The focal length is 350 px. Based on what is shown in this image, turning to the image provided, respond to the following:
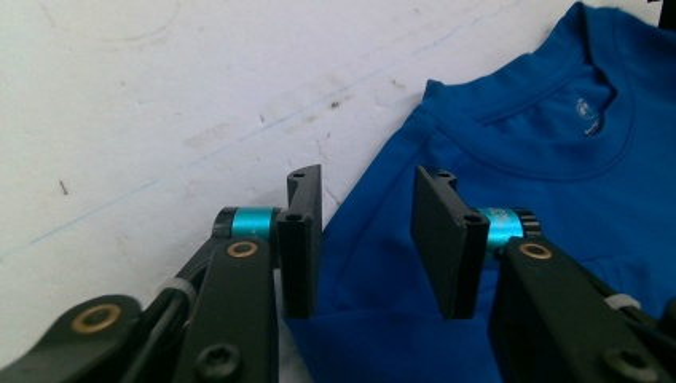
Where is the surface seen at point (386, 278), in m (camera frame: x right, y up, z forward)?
(0.015, -0.028, 0.110)

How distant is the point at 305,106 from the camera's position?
0.137 meters

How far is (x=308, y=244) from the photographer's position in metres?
0.072

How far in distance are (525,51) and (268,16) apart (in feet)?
0.439

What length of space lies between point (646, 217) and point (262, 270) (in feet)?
0.538

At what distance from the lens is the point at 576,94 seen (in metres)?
0.166

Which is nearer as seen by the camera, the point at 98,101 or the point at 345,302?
the point at 345,302

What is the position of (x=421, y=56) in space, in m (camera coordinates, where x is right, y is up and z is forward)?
(0.040, 0.064, 0.164)

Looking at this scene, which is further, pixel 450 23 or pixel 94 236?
pixel 450 23

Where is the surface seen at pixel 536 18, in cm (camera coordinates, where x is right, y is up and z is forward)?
(11.6, 10.1, 20.0)

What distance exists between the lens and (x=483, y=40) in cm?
18.0

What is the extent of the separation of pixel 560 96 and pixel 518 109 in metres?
0.027

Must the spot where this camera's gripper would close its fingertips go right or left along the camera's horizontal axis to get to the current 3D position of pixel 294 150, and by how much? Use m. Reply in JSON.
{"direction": "left", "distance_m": 0.026}

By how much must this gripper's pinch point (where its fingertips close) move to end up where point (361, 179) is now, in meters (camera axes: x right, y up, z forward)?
(-0.002, 0.006, 0.010)

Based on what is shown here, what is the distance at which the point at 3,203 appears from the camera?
3.91 inches

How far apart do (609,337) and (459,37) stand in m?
0.163

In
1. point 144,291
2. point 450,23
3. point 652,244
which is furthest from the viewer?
point 450,23

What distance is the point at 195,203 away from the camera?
0.110 meters

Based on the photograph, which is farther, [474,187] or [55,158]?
[474,187]

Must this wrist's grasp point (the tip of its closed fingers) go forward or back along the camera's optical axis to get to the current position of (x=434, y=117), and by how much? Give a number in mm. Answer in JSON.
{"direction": "forward", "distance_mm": 18}

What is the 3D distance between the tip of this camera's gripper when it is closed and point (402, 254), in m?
0.022

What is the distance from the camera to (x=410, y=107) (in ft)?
0.484

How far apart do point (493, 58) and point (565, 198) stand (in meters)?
0.080

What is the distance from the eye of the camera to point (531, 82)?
6.44 inches

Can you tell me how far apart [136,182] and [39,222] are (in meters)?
0.027

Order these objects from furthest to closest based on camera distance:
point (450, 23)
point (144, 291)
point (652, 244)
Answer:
point (450, 23)
point (652, 244)
point (144, 291)

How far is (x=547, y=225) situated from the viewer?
0.431 feet
